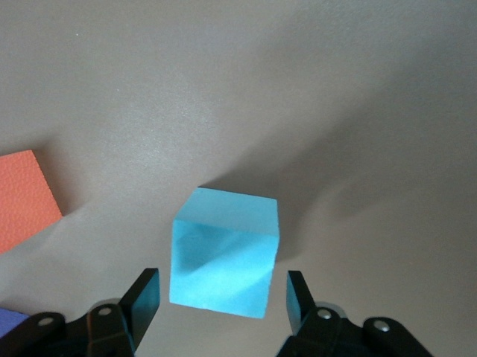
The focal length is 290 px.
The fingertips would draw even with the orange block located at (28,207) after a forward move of 4.8 cm.
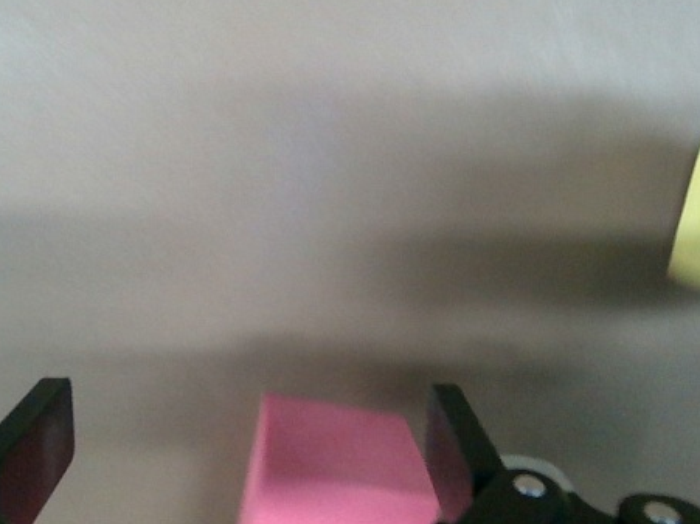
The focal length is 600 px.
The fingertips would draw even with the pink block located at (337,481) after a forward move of 2.5 cm.
